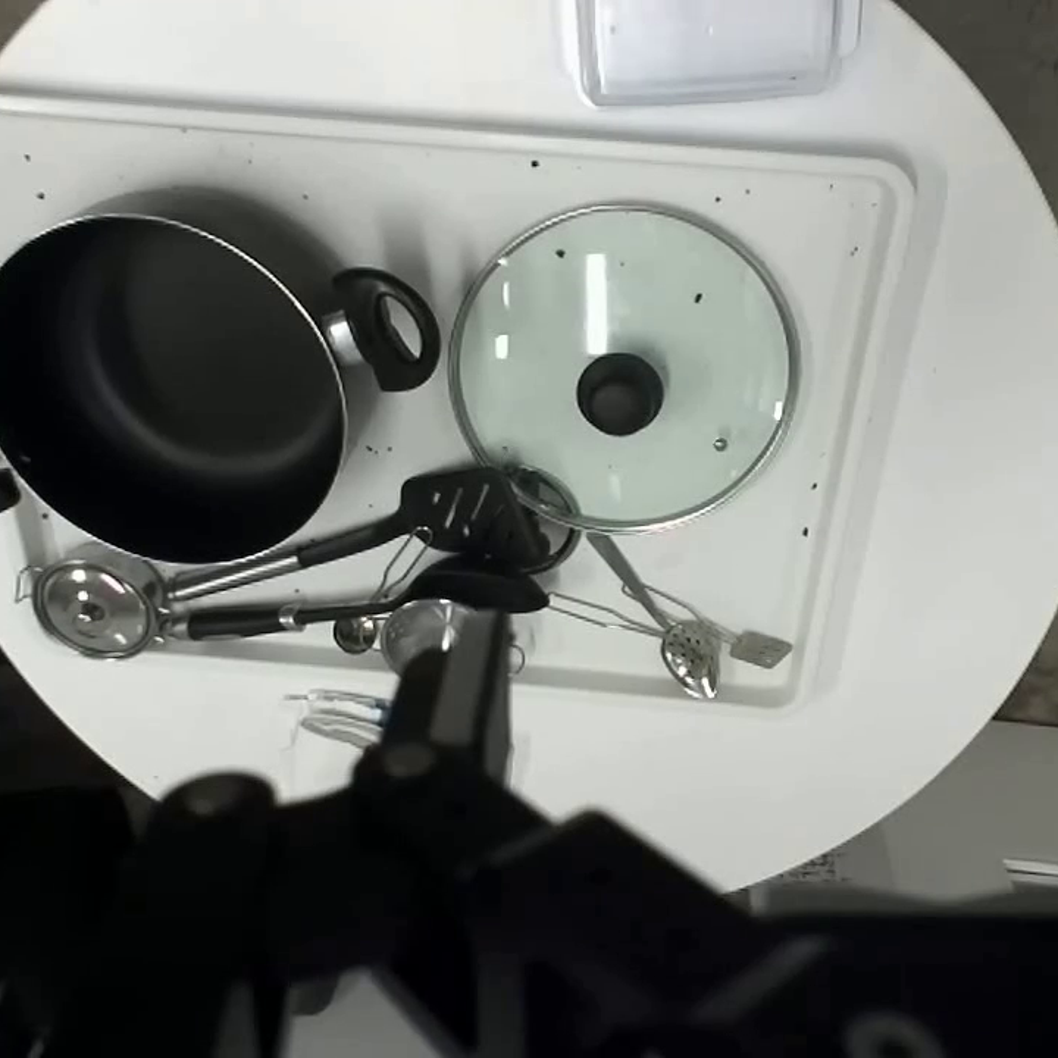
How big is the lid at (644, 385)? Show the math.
Actual span ~ 24.0 cm
Edge pixels: (500, 254), (747, 478)
Span in pixels = sqrt((747 - 500)**2 + (478 - 254)**2) = 333 px
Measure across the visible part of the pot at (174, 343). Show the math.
Actual span ~ 26.0 cm
Edge pixels: (98, 538), (264, 212)
Span in pixels = sqrt((264 - 98)**2 + (538 - 212)**2) = 366 px
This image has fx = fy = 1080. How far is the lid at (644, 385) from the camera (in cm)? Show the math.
Depth = focal length * actual span / span in pixels = 1080 * 24.0 / 333 = 77.8 cm
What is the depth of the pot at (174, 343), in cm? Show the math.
Depth = focal length * actual span / span in pixels = 1080 * 26.0 / 366 = 76.7 cm
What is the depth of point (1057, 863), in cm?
141.5
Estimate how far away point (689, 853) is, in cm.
100.6
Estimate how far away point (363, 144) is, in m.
0.705
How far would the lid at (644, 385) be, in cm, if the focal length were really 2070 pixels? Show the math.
Depth = focal length * actual span / span in pixels = 2070 * 24.0 / 333 = 149.2 cm
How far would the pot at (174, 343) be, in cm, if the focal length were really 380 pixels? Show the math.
Depth = focal length * actual span / span in pixels = 380 * 26.0 / 366 = 27.0 cm
